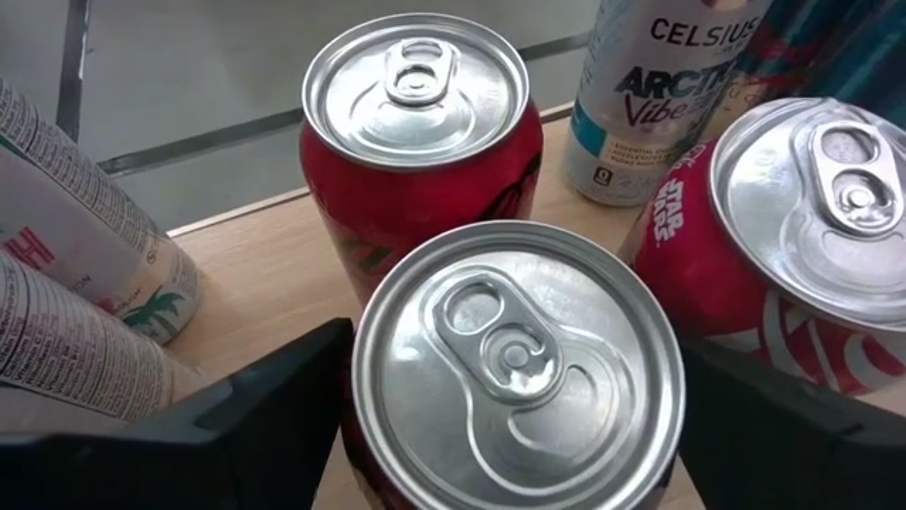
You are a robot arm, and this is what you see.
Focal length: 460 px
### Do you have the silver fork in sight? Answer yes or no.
no

### Give a pixel on a red can, and its distance along the optical axis in metres.
(517,353), 0.074 m

